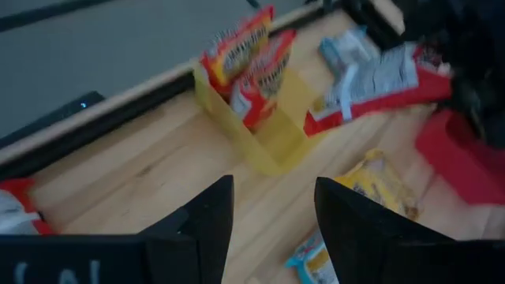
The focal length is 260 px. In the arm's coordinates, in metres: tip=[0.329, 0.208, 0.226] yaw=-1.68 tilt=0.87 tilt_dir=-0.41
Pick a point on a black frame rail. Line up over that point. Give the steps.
Black frame rail: at (43, 156)
Spot straight below the gripper: (199, 242)
Gap right in the picture ≈ -0.179 m
Gap up in the picture ≈ 0.078 m
Picture right, in the arm's axes = (cos(yaw), sin(yaw)) = (cos(-1.68), sin(-1.68)) = (-0.109, -0.994)
Picture up, in the arm's axes = (-sin(yaw), cos(yaw)) = (0.994, -0.109)
Move = gap right × picture right + gap up × picture up = -0.179 × (-0.109, -0.994) + 0.078 × (0.994, -0.109) = (0.097, 0.169) m
Goal = tip + move = (0.329, 0.208) + (0.097, 0.169) = (0.426, 0.377) m
Distance to move = √(0.097² + 0.169²) = 0.195 m
Lined up before the move (within 0.02 m)? 0.195 ≥ 0.02, so no
